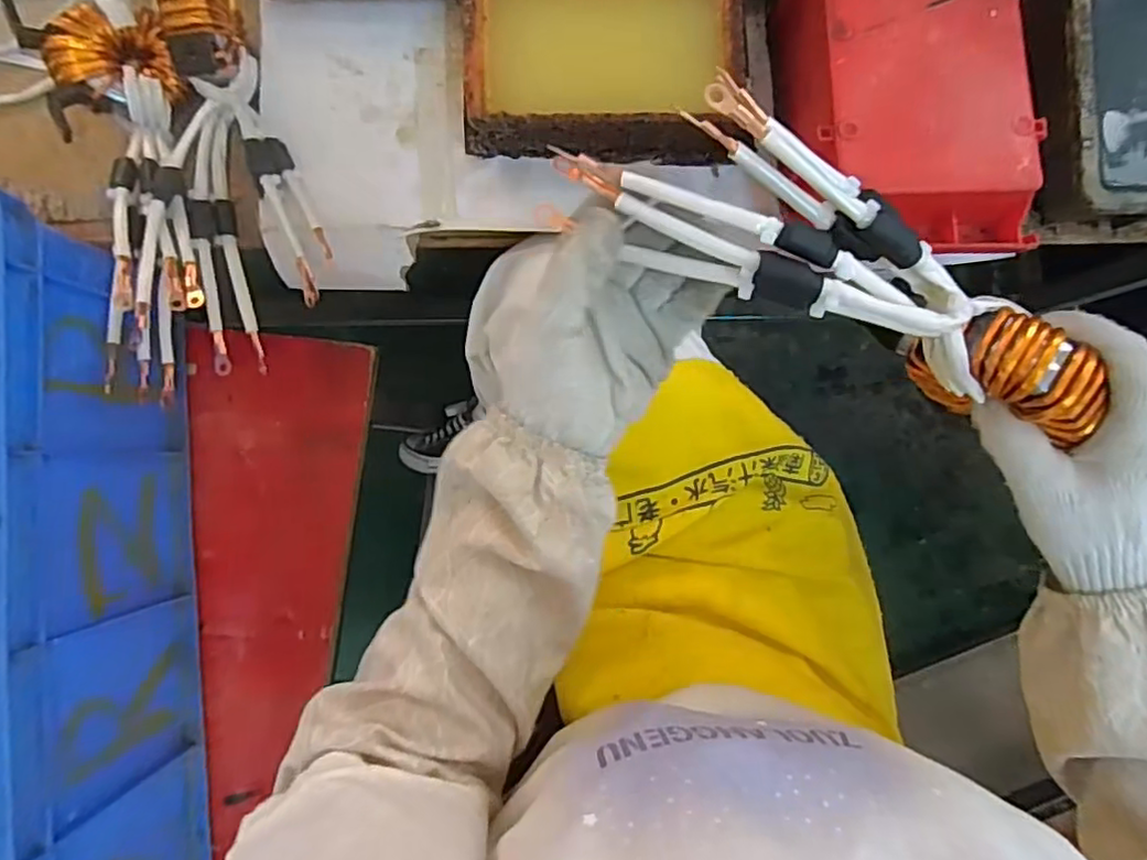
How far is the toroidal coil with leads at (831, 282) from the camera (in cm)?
33.1
